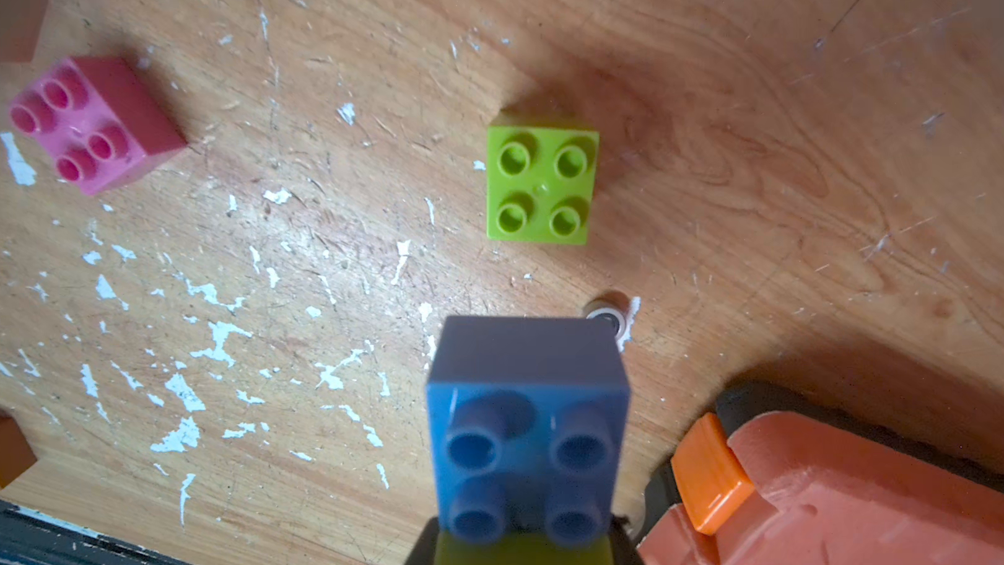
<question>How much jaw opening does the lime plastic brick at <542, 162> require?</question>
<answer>The lime plastic brick at <542, 162> is approximately 31 mm in width.</answer>
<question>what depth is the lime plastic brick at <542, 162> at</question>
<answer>The photo places the lime plastic brick at <542, 162> at a depth of 120 mm.</answer>
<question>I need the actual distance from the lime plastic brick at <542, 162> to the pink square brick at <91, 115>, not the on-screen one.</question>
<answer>The distance from the lime plastic brick at <542, 162> to the pink square brick at <91, 115> is 151 mm.</answer>
